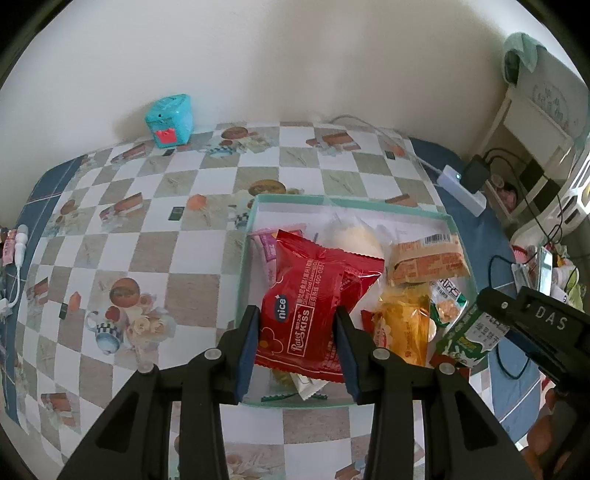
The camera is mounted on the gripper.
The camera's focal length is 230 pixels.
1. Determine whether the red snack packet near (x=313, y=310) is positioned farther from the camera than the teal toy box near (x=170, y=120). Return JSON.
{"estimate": false}
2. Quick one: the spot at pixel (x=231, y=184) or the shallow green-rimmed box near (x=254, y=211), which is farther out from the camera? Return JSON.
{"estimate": "spot at pixel (x=231, y=184)"}
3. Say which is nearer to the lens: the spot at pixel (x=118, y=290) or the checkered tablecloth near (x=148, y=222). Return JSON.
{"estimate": "spot at pixel (x=118, y=290)"}
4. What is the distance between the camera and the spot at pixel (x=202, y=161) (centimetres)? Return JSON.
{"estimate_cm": 34.0}
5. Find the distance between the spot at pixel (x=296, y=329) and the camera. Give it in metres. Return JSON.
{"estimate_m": 0.105}
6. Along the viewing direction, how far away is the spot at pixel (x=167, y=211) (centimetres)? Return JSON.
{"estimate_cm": 28.4}
